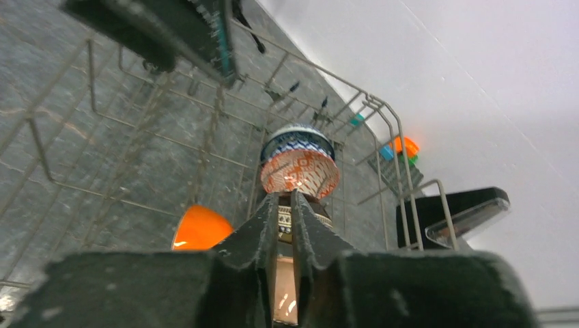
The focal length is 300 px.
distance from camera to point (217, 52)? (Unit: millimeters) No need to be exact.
167
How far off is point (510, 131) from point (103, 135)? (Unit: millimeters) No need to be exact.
730
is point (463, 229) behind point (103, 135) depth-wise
Yes.
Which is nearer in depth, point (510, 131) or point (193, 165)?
point (193, 165)
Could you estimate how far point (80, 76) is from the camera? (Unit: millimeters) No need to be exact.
450
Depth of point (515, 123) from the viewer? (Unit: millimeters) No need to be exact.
574
